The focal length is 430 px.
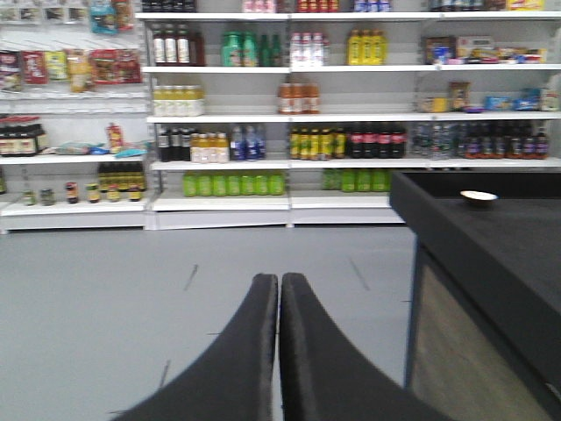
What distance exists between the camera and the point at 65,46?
290.3 cm

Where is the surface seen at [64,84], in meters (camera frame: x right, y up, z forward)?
(-1.444, 0.764, 2.955)

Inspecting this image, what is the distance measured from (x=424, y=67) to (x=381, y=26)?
0.416 meters

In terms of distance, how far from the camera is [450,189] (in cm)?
120.3

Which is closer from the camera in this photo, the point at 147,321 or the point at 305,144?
the point at 147,321

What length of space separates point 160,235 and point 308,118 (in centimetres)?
120.6

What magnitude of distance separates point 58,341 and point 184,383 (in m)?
1.931

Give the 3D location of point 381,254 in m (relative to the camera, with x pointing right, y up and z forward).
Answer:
(0.592, -0.329, 2.489)

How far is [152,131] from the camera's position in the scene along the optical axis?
3035mm

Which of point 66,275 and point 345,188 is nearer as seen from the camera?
point 66,275

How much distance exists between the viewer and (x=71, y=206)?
9.468ft

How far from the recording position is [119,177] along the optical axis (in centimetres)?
302.8

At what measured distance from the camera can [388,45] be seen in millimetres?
2944

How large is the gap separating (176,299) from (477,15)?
2377mm

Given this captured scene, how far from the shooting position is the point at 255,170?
3.015 meters

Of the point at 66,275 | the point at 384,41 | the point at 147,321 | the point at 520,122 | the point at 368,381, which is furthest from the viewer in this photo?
the point at 520,122

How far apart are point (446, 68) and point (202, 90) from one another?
5.222 ft

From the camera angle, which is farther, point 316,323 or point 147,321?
point 147,321

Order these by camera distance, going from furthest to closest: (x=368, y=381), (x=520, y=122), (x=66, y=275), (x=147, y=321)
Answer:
(x=520, y=122) → (x=66, y=275) → (x=147, y=321) → (x=368, y=381)

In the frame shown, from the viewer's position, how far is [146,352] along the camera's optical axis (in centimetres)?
165.1

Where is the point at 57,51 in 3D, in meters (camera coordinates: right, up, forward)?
(-1.452, 0.963, 2.879)

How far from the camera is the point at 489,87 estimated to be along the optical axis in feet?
10.057

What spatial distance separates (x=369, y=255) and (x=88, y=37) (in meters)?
2.290
